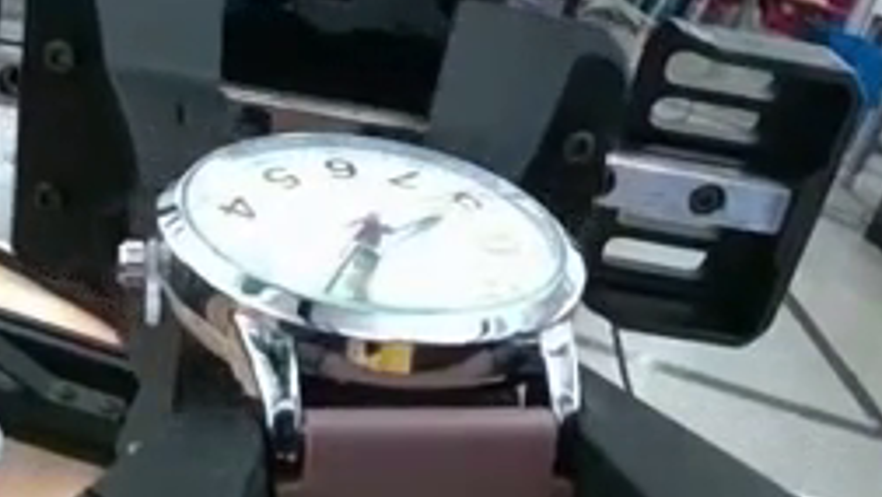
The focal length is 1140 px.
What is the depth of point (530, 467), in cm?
8.9
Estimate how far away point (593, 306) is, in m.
0.209
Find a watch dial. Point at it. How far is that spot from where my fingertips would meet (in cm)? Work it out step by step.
Where the fingertips would meet: at (411, 404), depth ~ 10.9 cm
Watch dial: at (362, 222), depth ~ 10.0 cm
Forward = object depth - fingertip depth = 10.0 - 10.9 = -0.9 cm
Right of the fingertips ~ -0.5 cm
Down from the fingertips ~ -1.7 cm
Straight-line distance = sqrt(forward**2 + right**2 + down**2) = sqrt((-0.9)**2 + (-0.5)**2 + (-1.7)**2) = 2.0 cm
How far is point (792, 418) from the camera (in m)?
3.034
